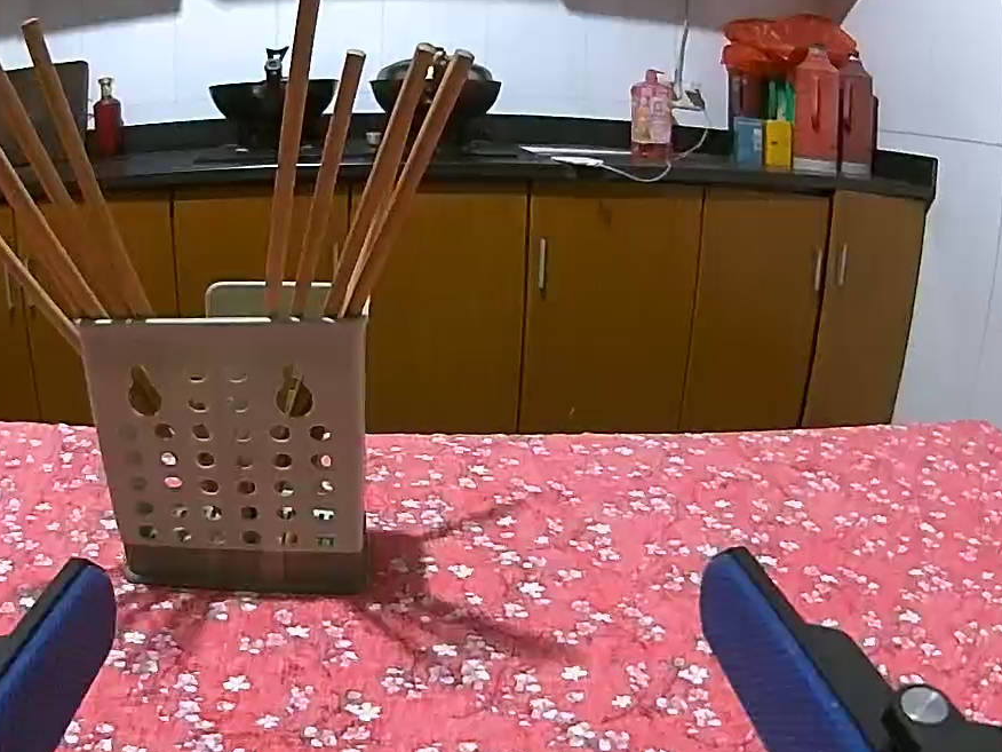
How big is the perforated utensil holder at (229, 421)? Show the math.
Actual size ≈ 15.6 cm
Opposite edges: (222, 283), (225, 588)
Size in the image = √((225 − 222)² + (588 − 283)²) = 305 px
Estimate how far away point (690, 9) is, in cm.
187.6
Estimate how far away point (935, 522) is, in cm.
37.9
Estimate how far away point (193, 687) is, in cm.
27.0
